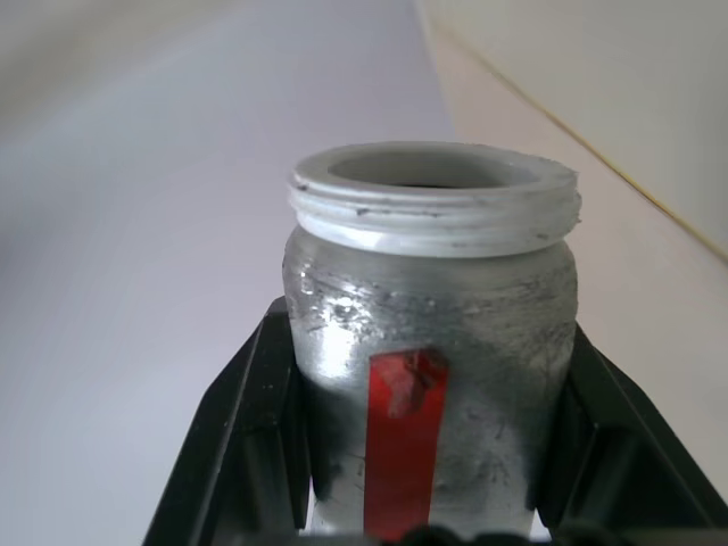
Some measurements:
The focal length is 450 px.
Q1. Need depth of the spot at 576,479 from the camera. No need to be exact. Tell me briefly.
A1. Approximately 6 cm.

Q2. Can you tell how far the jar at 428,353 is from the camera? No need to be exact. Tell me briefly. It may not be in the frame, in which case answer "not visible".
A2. Roughly 6 cm from the viewpoint.

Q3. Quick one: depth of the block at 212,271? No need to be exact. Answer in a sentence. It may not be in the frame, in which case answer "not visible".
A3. not visible

